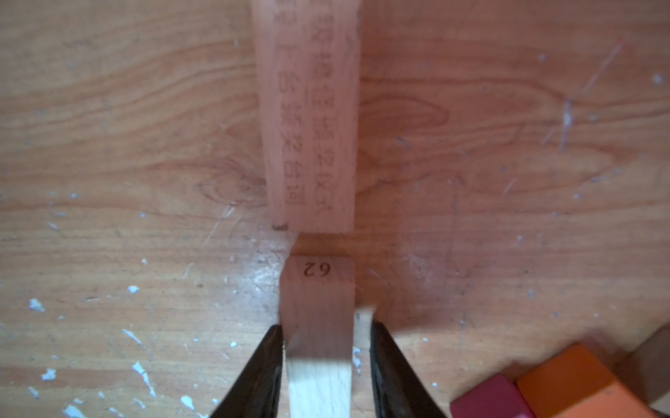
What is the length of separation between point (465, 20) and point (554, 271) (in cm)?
8.4

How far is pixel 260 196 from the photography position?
0.08m

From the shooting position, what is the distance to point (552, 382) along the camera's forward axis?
9.1cm

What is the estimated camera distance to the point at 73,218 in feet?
0.29

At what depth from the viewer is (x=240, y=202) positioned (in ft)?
0.27

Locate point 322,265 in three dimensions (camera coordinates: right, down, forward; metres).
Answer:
(-0.002, 0.020, 0.082)

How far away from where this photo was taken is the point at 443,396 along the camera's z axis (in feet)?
0.35

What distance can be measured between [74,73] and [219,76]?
0.05 metres

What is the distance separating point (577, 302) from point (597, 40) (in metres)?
0.08

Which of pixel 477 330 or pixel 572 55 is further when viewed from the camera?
pixel 477 330

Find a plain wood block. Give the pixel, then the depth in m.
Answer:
(318,292), 0.075 m

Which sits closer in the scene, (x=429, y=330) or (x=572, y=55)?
(x=572, y=55)

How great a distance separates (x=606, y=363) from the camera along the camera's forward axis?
95 millimetres

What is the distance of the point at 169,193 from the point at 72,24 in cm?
5.1

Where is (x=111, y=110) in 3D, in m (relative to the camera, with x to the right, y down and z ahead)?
(-0.070, -0.028, 0.075)

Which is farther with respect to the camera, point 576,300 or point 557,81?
point 576,300

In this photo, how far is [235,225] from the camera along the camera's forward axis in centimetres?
8.6

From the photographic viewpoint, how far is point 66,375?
0.394 feet

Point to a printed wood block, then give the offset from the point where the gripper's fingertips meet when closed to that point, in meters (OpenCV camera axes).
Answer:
[308, 108], offset (-0.006, -0.072, -0.038)
